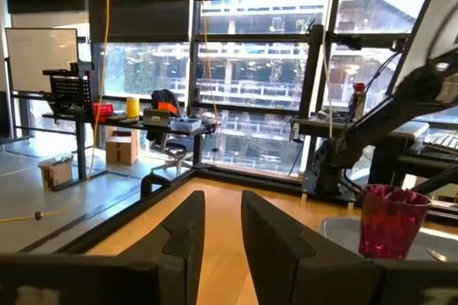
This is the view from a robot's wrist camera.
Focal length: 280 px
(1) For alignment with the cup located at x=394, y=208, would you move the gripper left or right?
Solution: right
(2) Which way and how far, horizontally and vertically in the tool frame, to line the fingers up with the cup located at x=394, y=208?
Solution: right by 28.8 centimeters / down by 16.1 centimeters
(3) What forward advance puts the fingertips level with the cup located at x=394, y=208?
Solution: about 26.2 centimeters
